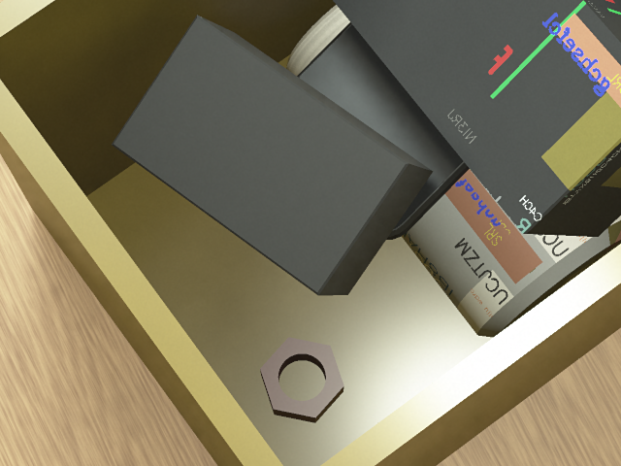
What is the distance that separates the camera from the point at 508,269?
2.449 ft

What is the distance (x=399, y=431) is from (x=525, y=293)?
17.4 centimetres

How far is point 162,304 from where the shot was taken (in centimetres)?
59.8

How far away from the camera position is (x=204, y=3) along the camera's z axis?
0.718 meters

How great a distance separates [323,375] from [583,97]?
0.228 meters

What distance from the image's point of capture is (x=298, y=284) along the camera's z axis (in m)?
0.821

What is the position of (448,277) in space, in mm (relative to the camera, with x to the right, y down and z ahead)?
(58, 18, 768)

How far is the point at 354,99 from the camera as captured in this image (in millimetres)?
700

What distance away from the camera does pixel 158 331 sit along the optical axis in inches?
23.44

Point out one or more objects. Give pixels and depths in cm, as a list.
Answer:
- nut (306, 353): 79.6 cm

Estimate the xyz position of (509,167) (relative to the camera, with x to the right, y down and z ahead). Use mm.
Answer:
(70, -23, 645)

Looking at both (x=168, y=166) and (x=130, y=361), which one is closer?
(x=168, y=166)

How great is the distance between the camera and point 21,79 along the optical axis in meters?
0.663

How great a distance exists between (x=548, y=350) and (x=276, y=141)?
12.2 cm

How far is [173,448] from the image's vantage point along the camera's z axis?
31.76 inches

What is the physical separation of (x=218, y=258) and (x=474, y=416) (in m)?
0.177

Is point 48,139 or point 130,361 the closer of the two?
point 48,139
